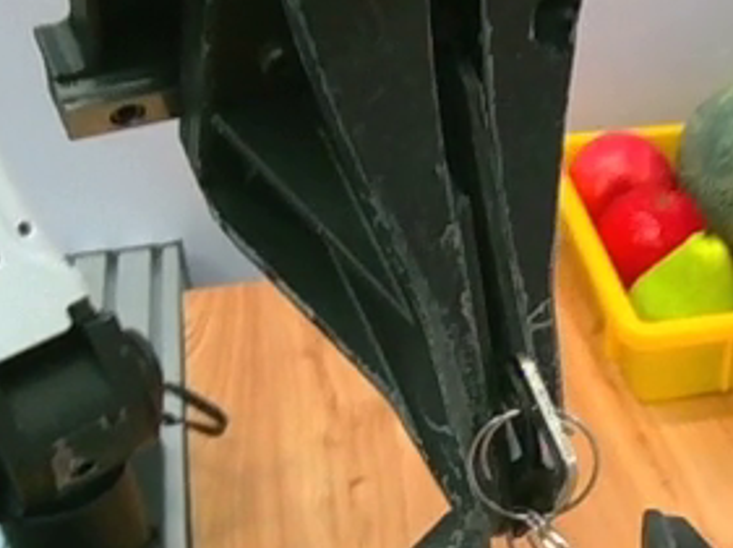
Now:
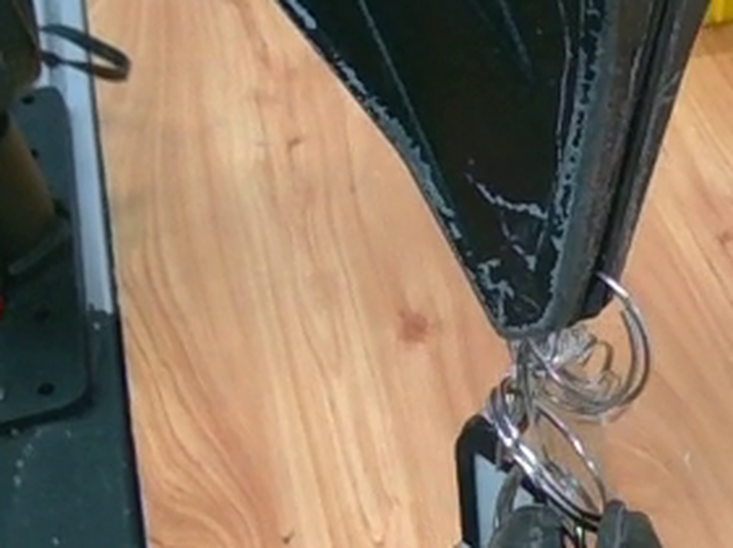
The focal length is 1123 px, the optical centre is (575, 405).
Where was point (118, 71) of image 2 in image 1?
[218, 427]
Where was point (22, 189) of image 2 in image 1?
[126, 520]
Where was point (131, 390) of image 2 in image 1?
out of view
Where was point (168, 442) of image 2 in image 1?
out of view
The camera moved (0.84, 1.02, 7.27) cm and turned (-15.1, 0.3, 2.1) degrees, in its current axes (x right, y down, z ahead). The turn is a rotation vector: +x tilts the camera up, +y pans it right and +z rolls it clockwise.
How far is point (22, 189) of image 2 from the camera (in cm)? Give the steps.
In image 1: (126, 520)
Lens distortion: small
Corrected for the turn = (126, 520) rotated by (15.1, -0.3, -2.1) degrees = (116, 239)
Shift in x = 116 - 22 = 94 px
Pixels from centre = 116 - 575 = -459 px
Depth = (focal length * move right - pixels from centre * move ahead) / shift = (1123 * 0.84 - (-459) * 7.27) / 94 = (943.32 - (-3336.93)) / 94 = 4280.25 / 94 = 45.5 cm
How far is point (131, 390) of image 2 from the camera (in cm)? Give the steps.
In image 1: out of view, so can't triangulate
Depth by eye ≈ 44.4 cm
